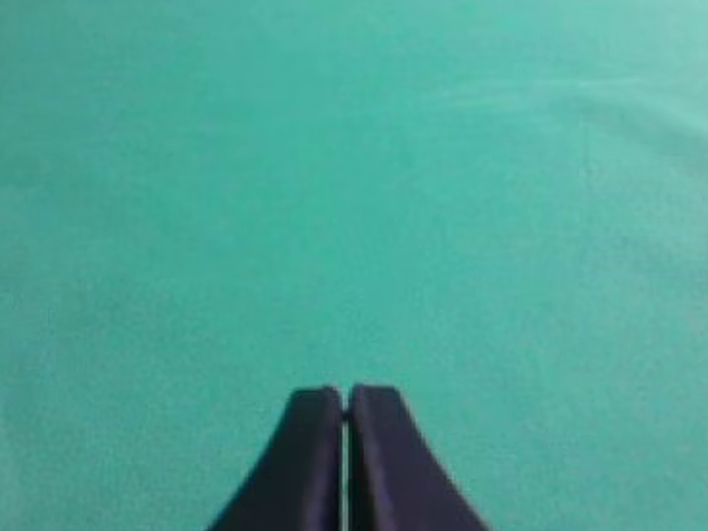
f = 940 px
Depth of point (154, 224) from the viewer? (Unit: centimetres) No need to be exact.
34 cm
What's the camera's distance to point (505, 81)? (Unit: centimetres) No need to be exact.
40 cm
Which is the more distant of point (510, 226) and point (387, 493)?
Point (510, 226)
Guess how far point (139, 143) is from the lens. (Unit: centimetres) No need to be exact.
38 cm
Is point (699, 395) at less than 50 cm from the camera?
Yes
